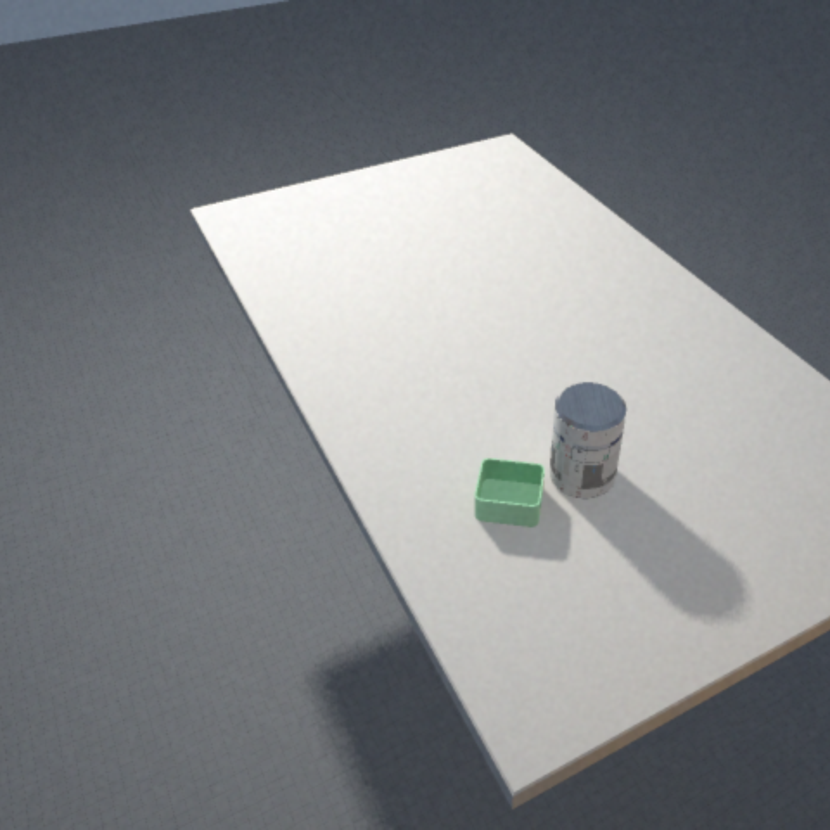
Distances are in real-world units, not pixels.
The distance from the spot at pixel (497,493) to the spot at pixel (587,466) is 10.8 cm.
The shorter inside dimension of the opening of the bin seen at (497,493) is 5.8 cm.
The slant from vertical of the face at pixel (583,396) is 90 deg.
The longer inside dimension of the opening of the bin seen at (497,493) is 6.5 cm.
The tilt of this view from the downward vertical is 47 deg.
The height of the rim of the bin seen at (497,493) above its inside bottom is 3.2 cm.
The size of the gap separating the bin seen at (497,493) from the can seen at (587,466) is 1.2 cm.
